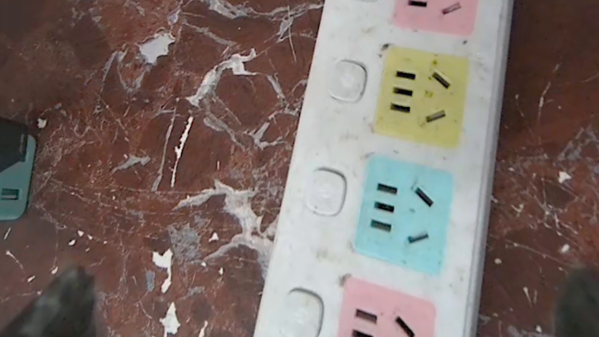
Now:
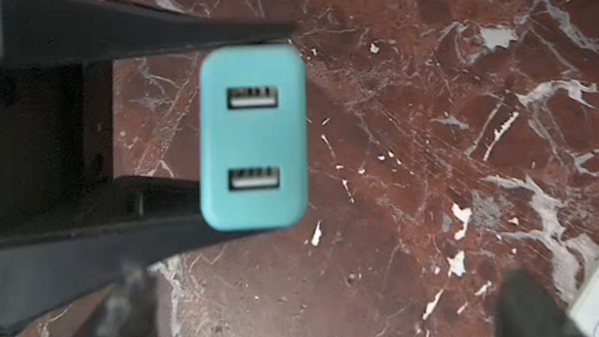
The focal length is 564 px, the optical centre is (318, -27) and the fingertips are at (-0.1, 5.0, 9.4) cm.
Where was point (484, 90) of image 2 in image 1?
[156, 110]
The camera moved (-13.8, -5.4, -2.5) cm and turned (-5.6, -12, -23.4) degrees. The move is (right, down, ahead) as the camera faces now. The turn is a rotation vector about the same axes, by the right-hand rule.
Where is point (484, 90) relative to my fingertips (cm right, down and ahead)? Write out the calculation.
Match in image 1: (156, 110)
Lens distortion: small
Corrected for the turn = (156, 110) rotated by (5.6, 12, 23.4) degrees = (249, 2)
Shift in x = 249 - 484 = -235 px
Pixels from centre = 249 - 318 = -69 px
Depth = (focal length · move right - pixels from centre · move ahead) / shift = (564 · (-13.8) - (-69) · (-2.5)) / (-235) = (-7783.2 - 172.5) / (-235) = -7955.7 / (-235) = 33.9 cm
Right of the camera ≈ 10.0 cm
Down from the camera ≈ 6.6 cm
Offset = (right, down, depth) - fingertips = (10.0, 6.6, 33.9) - (-0.1, 5.0, 9.4) = (10.1, 1.6, 24.5) cm
Is that point where the fingertips would close? no
